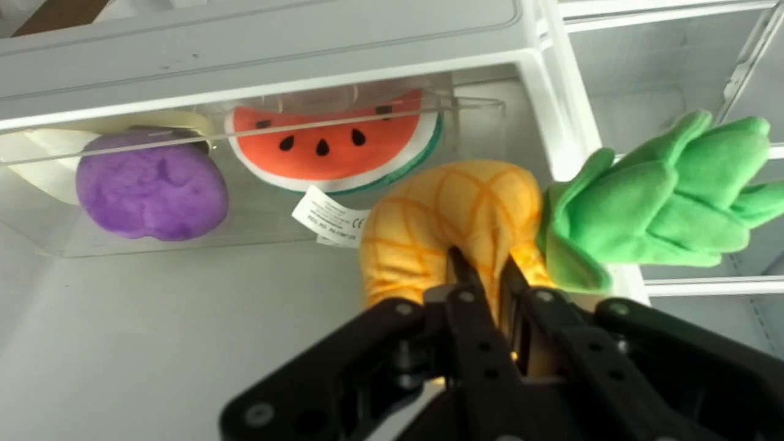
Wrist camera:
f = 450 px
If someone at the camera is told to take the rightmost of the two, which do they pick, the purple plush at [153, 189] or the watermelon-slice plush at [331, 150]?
The watermelon-slice plush
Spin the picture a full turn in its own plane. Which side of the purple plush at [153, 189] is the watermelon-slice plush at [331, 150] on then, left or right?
Right
